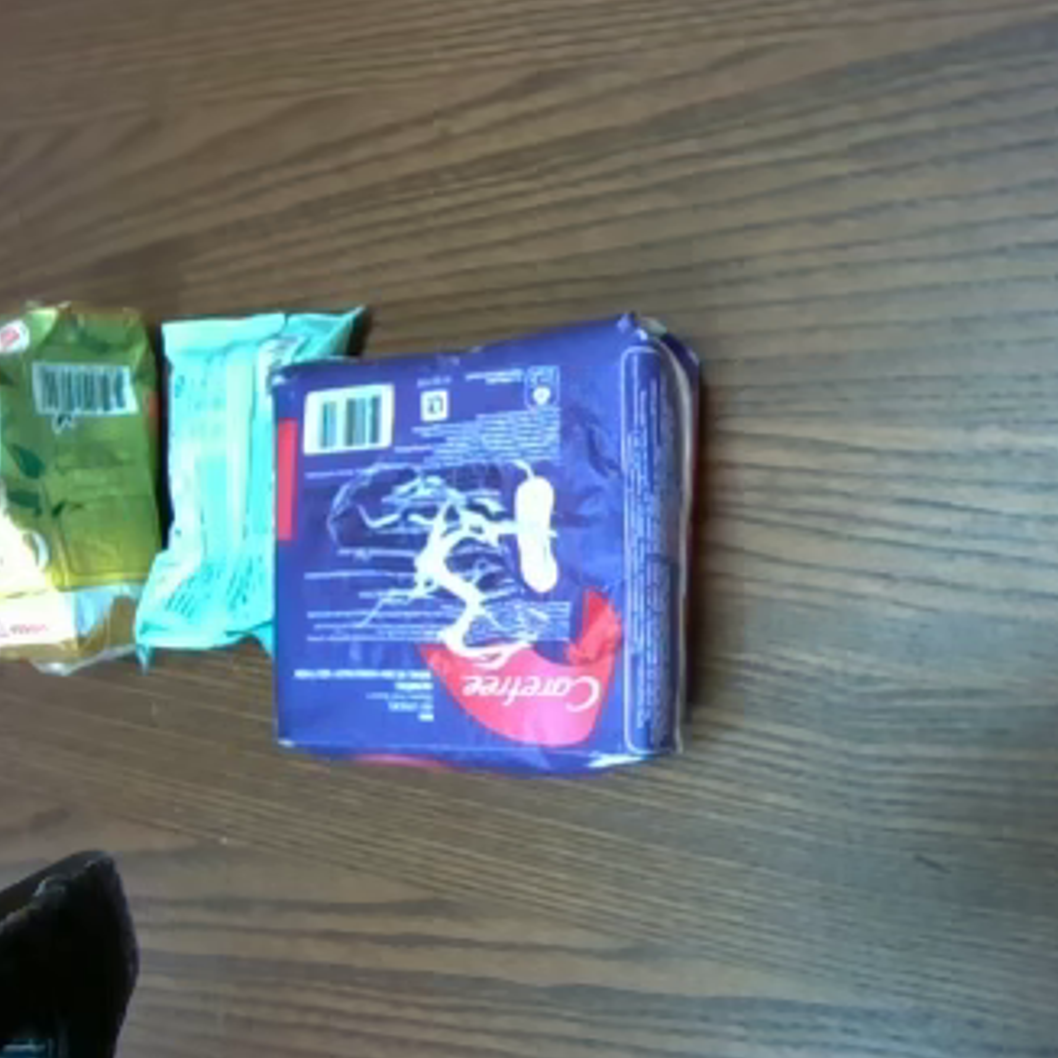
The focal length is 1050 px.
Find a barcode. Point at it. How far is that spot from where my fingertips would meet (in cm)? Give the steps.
Where the fingertips would meet: at (629, 914), depth ~ 9.5 cm
Barcode: at (82, 389), depth ~ 34.9 cm
Forward = object depth - fingertip depth = 34.9 - 9.5 = 25.4 cm
Right of the fingertips ~ -18.3 cm
Down from the fingertips ~ -8.1 cm
Straight-line distance = sqrt(forward**2 + right**2 + down**2) = sqrt(25.4**2 + (-18.3)**2 + (-8.1)**2) = 32.3 cm
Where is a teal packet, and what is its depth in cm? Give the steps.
Location: (205, 609)
Opposite edges: (232, 640), (262, 315)
Size in the image = sqrt((262 - 232)**2 + (640 - 315)**2) = 326 px
Actual size ~ 11.7 cm
Distance from the camera = focal length * actual size / size in the image = 1050 * 11.7 / 326 = 37.7 cm
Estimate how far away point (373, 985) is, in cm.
36.2
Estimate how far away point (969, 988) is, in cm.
28.9
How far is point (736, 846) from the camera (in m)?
0.32
